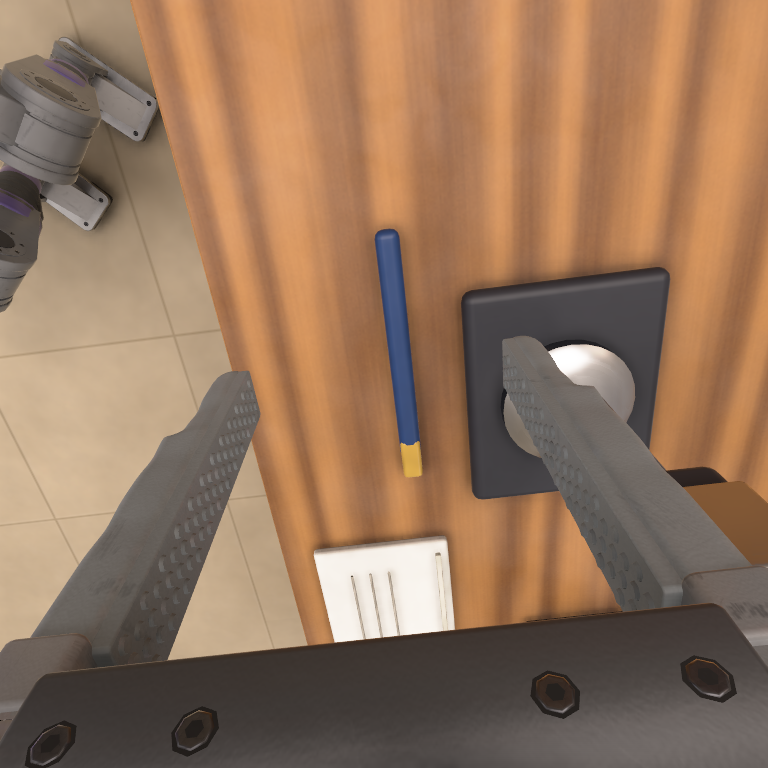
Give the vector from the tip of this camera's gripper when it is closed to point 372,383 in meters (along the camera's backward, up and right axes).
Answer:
(-0.162, -0.002, -0.005)

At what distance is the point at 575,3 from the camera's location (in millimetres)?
245

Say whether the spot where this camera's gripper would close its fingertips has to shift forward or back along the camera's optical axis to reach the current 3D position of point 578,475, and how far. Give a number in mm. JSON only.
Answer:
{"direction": "back", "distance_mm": 65}

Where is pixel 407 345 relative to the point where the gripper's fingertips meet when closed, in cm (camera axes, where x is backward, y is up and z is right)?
(-14.1, 2.1, 1.6)

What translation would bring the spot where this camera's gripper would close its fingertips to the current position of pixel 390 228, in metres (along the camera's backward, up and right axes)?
(-0.120, 0.085, 0.006)

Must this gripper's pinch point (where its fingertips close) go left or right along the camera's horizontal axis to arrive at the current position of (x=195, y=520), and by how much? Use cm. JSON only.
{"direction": "left", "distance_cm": 3.8}

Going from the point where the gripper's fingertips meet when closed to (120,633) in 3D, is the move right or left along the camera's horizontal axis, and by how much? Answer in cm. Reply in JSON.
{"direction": "left", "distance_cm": 3.9}

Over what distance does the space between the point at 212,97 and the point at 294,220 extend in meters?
0.070

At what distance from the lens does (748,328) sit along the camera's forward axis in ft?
1.048

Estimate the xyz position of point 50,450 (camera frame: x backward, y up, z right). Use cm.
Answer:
(-124.9, -16.1, -80.6)

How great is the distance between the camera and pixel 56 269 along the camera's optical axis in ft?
3.478

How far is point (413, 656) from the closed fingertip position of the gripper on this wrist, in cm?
11.5

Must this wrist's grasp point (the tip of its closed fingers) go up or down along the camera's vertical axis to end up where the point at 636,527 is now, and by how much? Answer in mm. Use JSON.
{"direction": "down", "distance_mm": 26}

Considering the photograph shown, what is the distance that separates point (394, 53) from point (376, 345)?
0.153 metres

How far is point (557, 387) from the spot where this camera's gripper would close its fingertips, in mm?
60

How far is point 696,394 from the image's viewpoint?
33.9 cm

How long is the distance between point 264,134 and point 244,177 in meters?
0.024

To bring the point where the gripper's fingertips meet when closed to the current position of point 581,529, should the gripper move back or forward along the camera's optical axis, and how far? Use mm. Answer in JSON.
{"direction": "back", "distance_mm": 63}

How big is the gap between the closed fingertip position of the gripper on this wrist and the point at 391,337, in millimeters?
141

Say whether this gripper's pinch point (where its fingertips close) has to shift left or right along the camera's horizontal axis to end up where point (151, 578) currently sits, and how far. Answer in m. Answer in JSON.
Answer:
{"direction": "left", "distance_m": 0.039}
